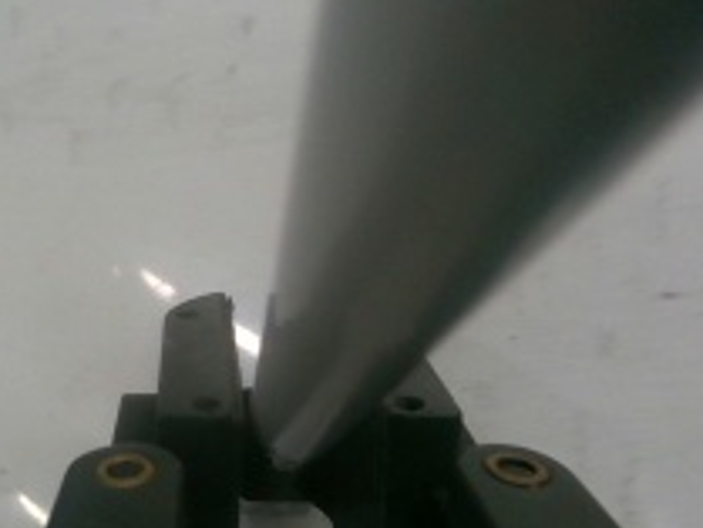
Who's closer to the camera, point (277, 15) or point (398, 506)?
point (398, 506)
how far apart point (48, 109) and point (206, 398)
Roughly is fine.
10 cm
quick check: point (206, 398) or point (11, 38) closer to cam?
point (206, 398)
